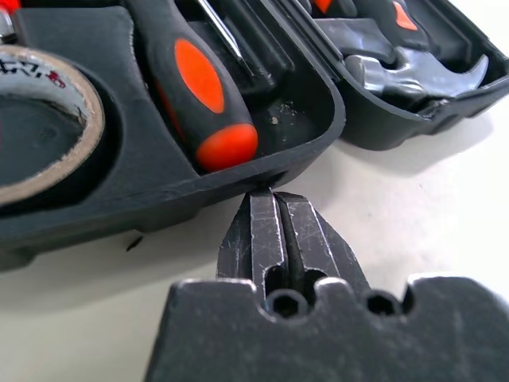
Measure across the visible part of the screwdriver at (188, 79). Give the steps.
Actual size: about 2.4 cm
Edges: (160, 94), (221, 63)
Size in the image = sqrt((221 - 160)^2 + (94 - 63)^2) = 68 px
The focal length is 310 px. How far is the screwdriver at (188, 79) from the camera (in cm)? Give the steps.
Distance = focal length * actual size / size in the image = 310 * 2.4 / 68 = 10.9 cm
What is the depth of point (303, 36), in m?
0.140
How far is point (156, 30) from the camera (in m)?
0.112
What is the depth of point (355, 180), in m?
0.139
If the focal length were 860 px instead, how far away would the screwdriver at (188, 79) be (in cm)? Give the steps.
Distance = focal length * actual size / size in the image = 860 * 2.4 / 68 = 30.4 cm
